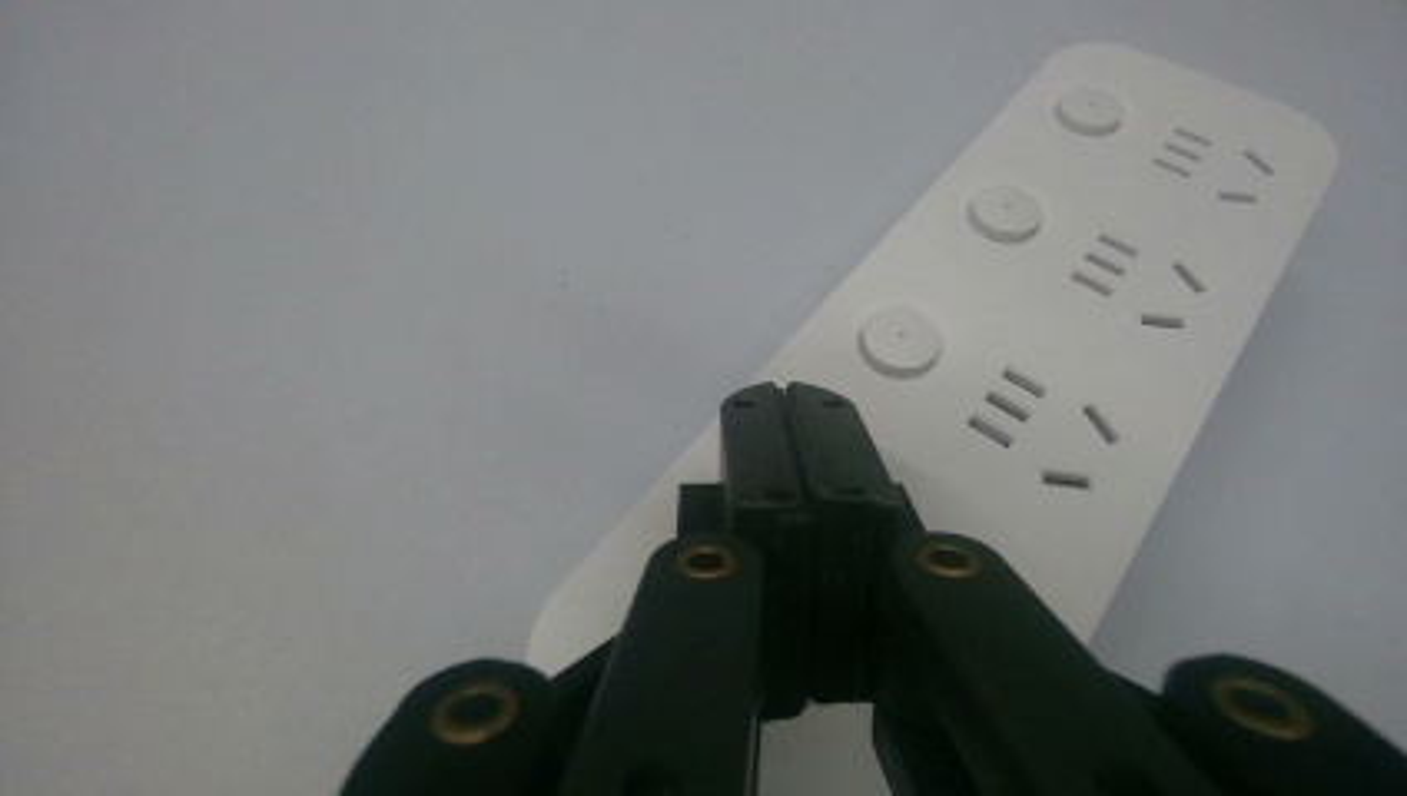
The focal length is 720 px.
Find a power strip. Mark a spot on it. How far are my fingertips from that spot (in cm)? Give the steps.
Where the fingertips would meet: pixel (759, 439), depth ≈ 11.2 cm
Power strip: pixel (1027, 336), depth ≈ 13.9 cm
Forward = object depth − fingertip depth = 13.9 − 11.2 = 2.7 cm
Right of the fingertips ≈ 5.4 cm
Down from the fingertips ≈ -1.8 cm
Straight-line distance = √(forward² + right² + down²) = √(2.7² + 5.4² + (-1.8)²) = 6.3 cm
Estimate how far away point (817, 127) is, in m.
0.22
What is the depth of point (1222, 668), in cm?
5.7
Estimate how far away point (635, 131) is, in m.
0.22
